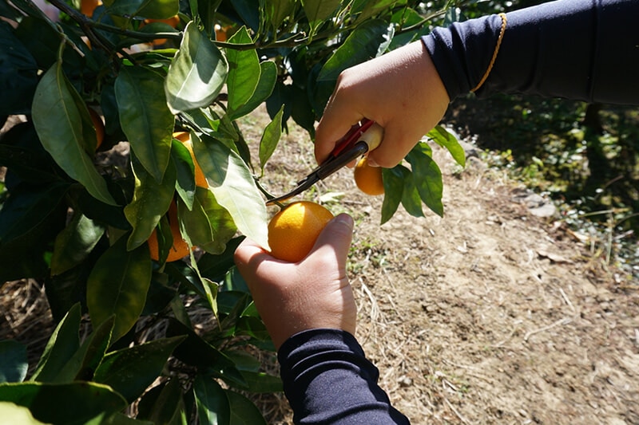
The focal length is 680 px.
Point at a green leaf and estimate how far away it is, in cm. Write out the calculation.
Position in the image: (67, 130)
Opposite edges: (45, 74), (104, 202)
Size in pixels = sqrt((104 - 45)^2 + (202 - 74)^2) = 141 px
Actual size ≈ 10.2 cm
Depth = focal length * actual size / size in pixels = 680 * 10.2 / 141 = 49.2 cm
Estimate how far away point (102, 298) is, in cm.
57.8
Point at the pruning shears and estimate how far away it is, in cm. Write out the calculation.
Position in the image: (339, 155)
Opposite edges: (267, 204), (379, 125)
Size in pixels = sqrt((379 - 267)^2 + (204 - 125)^2) = 137 px
Actual size ≈ 13.6 cm
Depth = focal length * actual size / size in pixels = 680 * 13.6 / 137 = 67.5 cm
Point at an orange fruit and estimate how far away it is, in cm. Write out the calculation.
Position in the image: (296, 230)
Opposite edges: (272, 255), (320, 205)
Size in pixels = sqrt((320 - 272)^2 + (255 - 205)^2) = 69 px
Actual size ≈ 6.7 cm
Depth = focal length * actual size / size in pixels = 680 * 6.7 / 69 = 66.0 cm
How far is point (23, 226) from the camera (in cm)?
60.1
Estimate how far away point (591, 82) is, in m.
0.704
